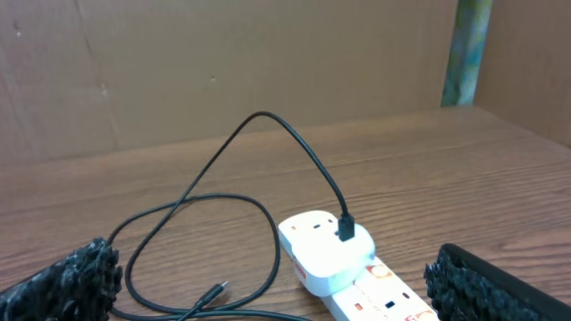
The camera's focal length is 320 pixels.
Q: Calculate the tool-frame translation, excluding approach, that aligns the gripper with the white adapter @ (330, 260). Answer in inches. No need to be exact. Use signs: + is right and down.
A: 2, 5
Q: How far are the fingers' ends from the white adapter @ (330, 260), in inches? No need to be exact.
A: 7
